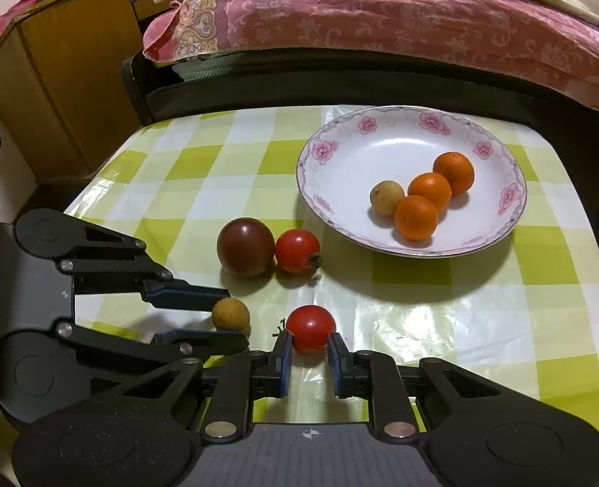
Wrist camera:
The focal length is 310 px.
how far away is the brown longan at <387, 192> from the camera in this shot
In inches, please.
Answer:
~8.1 inches
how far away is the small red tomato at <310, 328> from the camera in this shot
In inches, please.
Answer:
~5.9 inches
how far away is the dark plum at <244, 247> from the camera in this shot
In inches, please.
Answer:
~7.8 inches
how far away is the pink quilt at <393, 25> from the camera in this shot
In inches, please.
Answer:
~9.9 inches
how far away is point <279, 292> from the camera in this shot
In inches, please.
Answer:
~8.1 inches
